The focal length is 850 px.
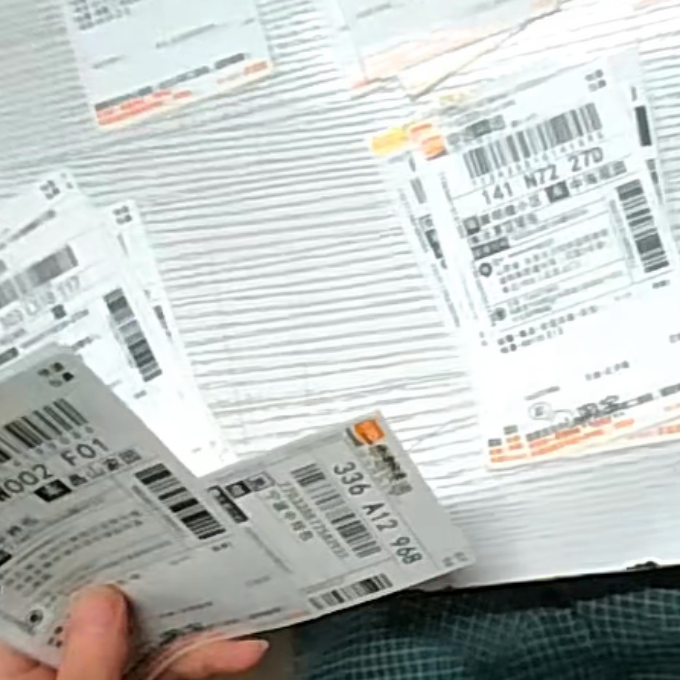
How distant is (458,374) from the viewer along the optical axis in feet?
1.040

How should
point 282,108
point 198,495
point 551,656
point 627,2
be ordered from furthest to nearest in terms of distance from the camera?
point 551,656
point 282,108
point 627,2
point 198,495

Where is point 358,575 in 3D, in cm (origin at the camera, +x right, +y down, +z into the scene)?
(0.6, 7.4, 26.6)

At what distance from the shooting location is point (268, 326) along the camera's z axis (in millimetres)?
337

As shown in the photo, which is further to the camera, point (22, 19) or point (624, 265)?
point (22, 19)

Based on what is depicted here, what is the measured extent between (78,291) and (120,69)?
8.8 centimetres

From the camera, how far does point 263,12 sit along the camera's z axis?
1.094ft

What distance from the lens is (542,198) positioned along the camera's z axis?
30.9 centimetres

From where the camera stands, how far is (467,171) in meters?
0.315

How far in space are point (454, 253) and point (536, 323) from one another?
0.040 m

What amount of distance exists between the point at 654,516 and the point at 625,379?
52 mm

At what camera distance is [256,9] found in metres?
0.334

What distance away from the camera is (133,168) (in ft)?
1.138

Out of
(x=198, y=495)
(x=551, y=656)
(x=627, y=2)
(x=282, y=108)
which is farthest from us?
(x=551, y=656)

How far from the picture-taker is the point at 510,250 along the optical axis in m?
0.312

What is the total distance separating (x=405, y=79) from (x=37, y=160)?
15.1cm

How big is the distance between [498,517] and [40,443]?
172mm

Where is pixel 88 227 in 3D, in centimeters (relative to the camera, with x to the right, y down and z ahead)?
(-9.8, -4.4, 35.1)

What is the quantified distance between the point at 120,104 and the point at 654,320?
0.222 m

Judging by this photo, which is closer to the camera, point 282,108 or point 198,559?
point 198,559

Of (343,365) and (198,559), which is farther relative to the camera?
(343,365)

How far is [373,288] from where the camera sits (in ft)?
1.068

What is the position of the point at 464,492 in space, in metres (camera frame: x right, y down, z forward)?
(0.048, 0.058, 0.320)
